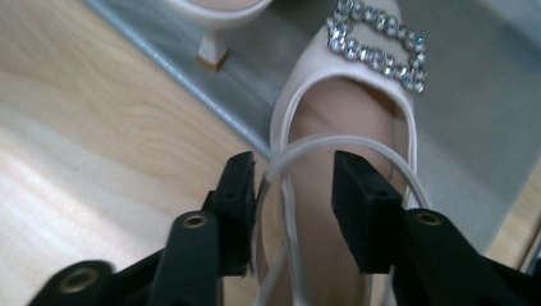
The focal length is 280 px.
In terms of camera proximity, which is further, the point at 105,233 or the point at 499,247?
the point at 499,247

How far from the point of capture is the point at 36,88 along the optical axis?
0.161 metres

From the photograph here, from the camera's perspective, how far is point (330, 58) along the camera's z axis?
0.164 meters

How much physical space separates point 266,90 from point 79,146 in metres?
0.115

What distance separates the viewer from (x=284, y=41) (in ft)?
0.626

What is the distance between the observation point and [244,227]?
0.236 feet

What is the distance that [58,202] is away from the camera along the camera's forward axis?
15.1 cm

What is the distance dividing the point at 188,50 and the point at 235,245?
0.145 meters

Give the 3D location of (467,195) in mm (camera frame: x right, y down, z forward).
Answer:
(135, 29, 189)

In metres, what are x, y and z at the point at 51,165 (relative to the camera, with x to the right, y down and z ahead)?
(-0.122, 0.007, 0.154)

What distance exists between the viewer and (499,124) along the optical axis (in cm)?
20.4

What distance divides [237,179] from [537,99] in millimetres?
258

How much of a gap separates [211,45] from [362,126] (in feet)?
0.346

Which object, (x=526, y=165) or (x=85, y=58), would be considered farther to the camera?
(x=526, y=165)

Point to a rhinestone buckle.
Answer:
(375, 58)

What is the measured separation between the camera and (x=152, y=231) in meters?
0.156

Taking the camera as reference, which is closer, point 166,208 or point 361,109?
point 166,208

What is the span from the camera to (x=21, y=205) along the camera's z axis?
0.486ft
